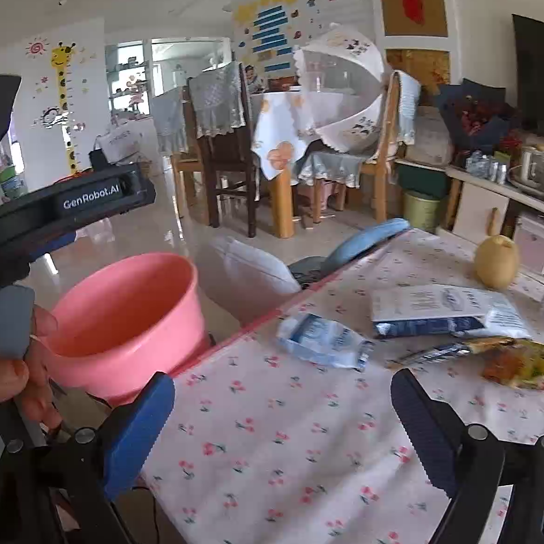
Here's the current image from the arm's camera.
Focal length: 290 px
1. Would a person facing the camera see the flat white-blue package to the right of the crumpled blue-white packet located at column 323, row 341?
no
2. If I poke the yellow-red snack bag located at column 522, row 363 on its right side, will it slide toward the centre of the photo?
yes
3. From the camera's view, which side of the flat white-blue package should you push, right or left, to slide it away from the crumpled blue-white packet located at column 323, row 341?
left
